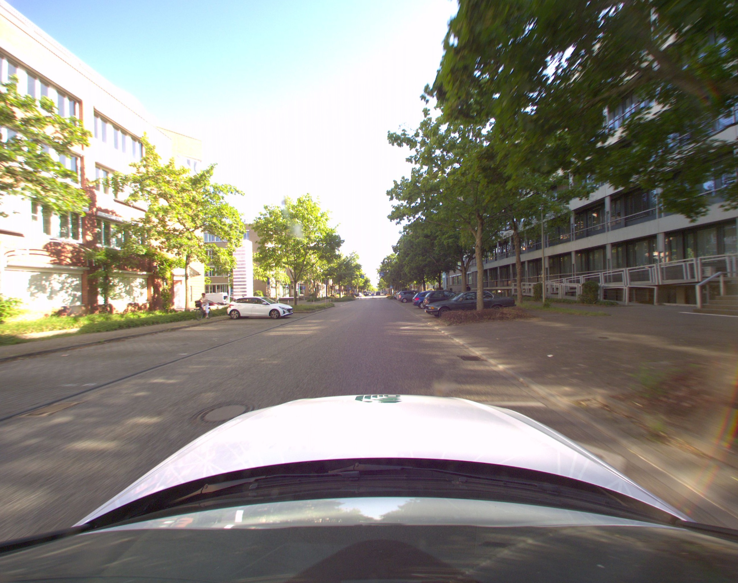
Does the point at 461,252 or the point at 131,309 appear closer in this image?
the point at 131,309

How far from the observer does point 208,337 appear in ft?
34.6

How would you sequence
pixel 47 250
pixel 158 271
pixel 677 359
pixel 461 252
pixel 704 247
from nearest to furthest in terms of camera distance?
1. pixel 677 359
2. pixel 47 250
3. pixel 704 247
4. pixel 158 271
5. pixel 461 252

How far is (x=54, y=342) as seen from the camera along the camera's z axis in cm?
950

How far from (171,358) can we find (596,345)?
10461 mm

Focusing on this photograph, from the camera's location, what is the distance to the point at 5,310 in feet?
40.1

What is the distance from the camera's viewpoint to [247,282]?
3414 centimetres

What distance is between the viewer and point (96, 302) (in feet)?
56.4

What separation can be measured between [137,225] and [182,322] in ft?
19.9

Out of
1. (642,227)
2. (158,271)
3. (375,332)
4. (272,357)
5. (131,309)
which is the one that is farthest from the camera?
(158,271)

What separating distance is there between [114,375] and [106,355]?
2677 millimetres

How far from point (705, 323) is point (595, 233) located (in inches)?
732

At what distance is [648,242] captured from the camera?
62.5 ft

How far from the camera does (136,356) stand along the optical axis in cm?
749

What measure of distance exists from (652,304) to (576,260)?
9945mm

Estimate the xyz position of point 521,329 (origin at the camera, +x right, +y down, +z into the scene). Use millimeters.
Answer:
(4969, 1304, 9305)

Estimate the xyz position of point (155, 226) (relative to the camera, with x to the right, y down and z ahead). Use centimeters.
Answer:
(-1439, -412, 1813)

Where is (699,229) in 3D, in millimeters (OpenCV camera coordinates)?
(18844, -3436, 15999)

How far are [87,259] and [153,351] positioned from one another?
13488 mm

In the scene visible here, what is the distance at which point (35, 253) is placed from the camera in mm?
14263

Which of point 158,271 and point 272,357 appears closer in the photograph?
point 272,357

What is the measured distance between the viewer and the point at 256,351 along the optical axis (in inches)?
302

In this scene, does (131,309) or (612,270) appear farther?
(131,309)
